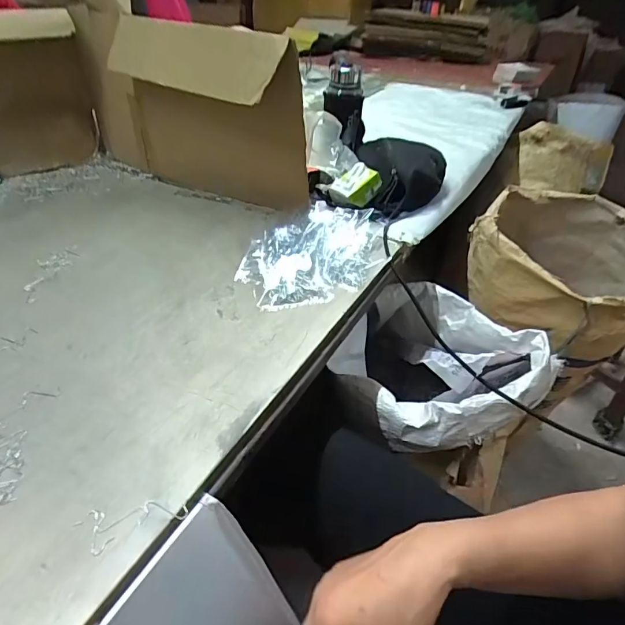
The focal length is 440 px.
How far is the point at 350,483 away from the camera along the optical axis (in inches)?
21.00

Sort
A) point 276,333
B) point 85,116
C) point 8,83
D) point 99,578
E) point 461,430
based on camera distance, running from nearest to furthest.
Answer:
point 99,578 → point 276,333 → point 461,430 → point 8,83 → point 85,116

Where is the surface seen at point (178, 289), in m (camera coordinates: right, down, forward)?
(-0.172, -0.030, 0.565)

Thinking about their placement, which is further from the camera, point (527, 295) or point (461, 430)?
point (527, 295)

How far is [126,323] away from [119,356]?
55 mm

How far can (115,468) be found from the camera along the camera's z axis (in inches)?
14.47

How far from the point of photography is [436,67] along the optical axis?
6.895 feet

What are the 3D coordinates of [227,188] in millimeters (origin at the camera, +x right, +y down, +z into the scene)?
(-158, -230, 814)

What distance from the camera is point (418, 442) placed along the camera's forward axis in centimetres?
59.0

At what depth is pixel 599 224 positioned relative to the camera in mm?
970

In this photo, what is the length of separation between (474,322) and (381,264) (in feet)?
0.624

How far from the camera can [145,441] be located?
0.390 m

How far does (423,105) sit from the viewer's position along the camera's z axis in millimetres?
1485

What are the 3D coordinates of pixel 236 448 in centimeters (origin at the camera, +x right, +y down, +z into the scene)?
(-6.7, 12.0, 38.8)

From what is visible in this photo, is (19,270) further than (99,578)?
Yes

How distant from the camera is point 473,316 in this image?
69.0cm

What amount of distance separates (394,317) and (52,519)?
0.640 meters

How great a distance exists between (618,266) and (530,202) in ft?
0.806

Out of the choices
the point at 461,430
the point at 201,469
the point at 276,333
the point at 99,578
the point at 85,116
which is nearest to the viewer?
the point at 99,578

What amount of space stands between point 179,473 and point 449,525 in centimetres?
21.8

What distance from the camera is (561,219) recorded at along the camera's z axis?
3.174 feet

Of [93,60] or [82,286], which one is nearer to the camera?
[82,286]

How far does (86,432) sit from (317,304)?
284 millimetres
